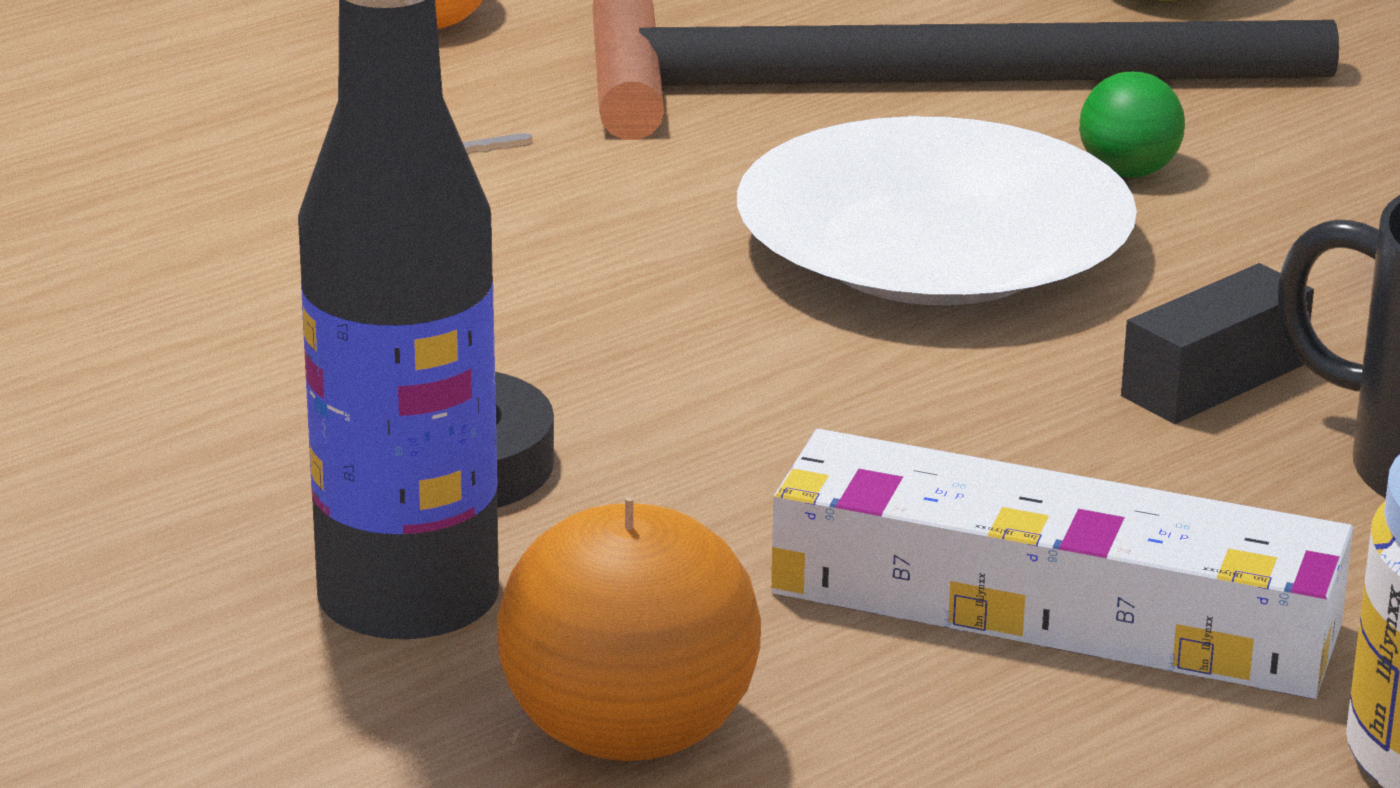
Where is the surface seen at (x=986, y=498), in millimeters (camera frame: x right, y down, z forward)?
(93, 34, 1145)

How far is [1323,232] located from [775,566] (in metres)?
0.234

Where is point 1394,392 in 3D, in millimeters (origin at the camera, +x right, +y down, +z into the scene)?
(237, -1, 1204)

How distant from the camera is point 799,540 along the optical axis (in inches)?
45.33

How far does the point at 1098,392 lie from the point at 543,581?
1.008 feet

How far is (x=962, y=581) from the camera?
1.138 meters

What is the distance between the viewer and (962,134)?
1.434 metres

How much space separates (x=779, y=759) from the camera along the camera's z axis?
108.4 centimetres

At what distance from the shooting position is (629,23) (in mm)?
1507

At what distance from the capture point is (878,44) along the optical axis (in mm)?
1503

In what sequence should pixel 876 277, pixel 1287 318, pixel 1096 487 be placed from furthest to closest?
pixel 876 277 > pixel 1287 318 > pixel 1096 487

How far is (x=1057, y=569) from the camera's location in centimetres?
112.4

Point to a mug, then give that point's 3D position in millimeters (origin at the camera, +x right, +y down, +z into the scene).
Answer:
(1381, 334), at (232, -20, 1204)

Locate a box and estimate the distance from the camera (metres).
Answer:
[1062,561], 1.122 metres

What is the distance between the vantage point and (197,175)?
143.4 cm

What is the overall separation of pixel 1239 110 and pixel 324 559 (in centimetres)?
53.0

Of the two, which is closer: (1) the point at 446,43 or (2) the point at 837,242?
(2) the point at 837,242

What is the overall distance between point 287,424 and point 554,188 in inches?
8.33
